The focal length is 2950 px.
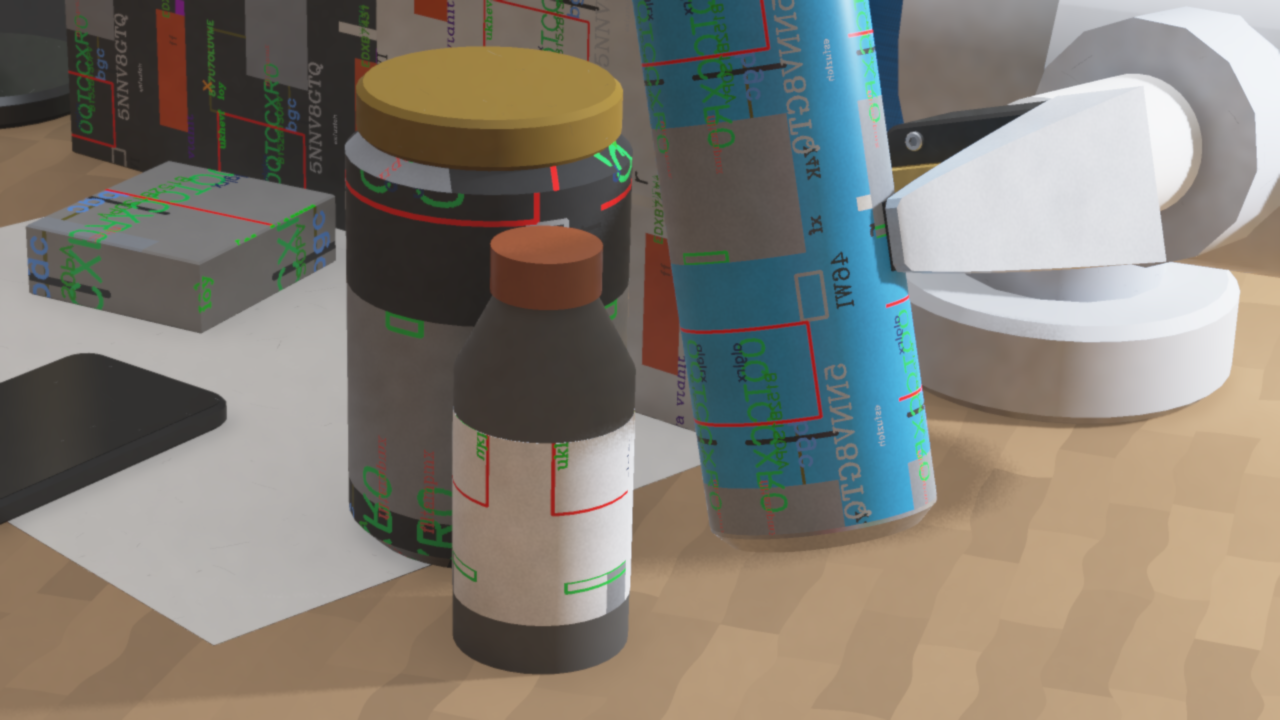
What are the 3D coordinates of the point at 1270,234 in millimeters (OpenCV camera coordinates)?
(186, -37, 869)

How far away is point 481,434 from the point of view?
31.05 inches

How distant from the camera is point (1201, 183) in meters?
0.837

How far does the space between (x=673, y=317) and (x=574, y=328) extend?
0.176 m

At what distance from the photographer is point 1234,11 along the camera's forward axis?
34.14 inches

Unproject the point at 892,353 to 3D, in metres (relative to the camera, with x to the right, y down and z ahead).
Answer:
(0.057, -0.001, 0.664)

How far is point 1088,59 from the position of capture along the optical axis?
2.787ft

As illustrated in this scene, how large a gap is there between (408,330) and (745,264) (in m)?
0.204

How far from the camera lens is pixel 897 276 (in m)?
0.668

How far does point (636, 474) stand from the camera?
93.4 cm

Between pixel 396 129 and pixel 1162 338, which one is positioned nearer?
pixel 396 129

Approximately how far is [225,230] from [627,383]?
30.3 cm

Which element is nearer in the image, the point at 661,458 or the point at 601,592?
the point at 601,592

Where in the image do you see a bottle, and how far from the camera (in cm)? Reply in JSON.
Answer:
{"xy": [542, 463], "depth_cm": 78.5}

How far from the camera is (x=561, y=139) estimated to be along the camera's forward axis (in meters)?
0.821

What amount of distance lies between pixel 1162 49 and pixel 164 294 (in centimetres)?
37.8

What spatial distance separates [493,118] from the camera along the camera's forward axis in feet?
2.675

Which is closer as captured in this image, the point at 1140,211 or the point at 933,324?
the point at 1140,211
